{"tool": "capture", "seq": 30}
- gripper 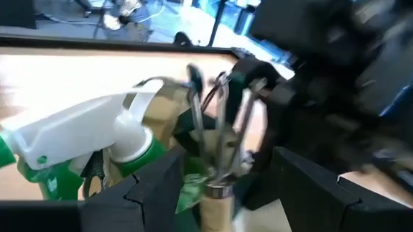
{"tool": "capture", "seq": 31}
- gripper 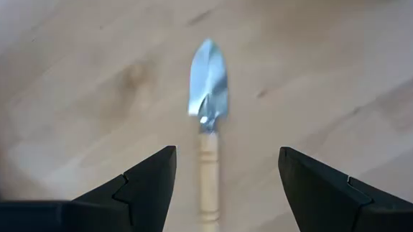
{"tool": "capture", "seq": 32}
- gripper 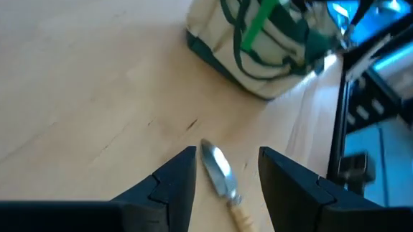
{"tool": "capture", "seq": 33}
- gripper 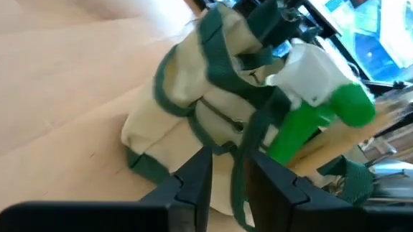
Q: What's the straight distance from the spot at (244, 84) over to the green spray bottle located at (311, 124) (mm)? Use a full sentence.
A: The spot at (244, 84) and the green spray bottle located at (311, 124) sit about 40 mm from each other.
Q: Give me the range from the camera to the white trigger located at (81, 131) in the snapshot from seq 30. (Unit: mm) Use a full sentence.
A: Relative to the camera, the white trigger located at (81, 131) in the snapshot from seq 30 sits at a depth of 116 mm.
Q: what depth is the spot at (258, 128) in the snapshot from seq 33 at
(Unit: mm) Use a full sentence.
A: Along the camera's viewing axis, the spot at (258, 128) in the snapshot from seq 33 is 129 mm out.
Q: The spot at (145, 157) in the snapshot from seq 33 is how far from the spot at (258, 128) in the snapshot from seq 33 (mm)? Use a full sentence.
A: The estimated distance from the spot at (145, 157) in the snapshot from seq 33 to the spot at (258, 128) in the snapshot from seq 33 is 113 mm.
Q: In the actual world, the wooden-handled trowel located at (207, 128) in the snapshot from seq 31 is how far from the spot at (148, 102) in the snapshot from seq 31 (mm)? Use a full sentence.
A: A string stretched from the wooden-handled trowel located at (207, 128) in the snapshot from seq 31 to the spot at (148, 102) in the snapshot from seq 31 would measure 64 mm.
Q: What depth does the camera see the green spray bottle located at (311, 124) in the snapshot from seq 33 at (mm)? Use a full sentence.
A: The distance between the lens and the green spray bottle located at (311, 124) in the snapshot from seq 33 is 118 mm.
